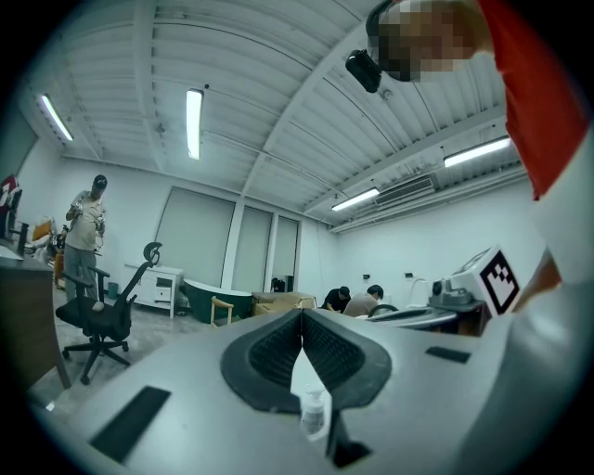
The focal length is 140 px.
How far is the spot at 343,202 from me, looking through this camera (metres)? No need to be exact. approximately 2.96 metres
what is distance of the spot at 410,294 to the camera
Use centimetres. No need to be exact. approximately 246 centimetres
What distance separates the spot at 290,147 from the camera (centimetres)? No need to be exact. approximately 206 centimetres
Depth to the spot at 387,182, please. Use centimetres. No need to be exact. approximately 255 centimetres
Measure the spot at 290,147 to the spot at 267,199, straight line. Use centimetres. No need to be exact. approximately 159 centimetres
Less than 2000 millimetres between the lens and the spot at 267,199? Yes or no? no
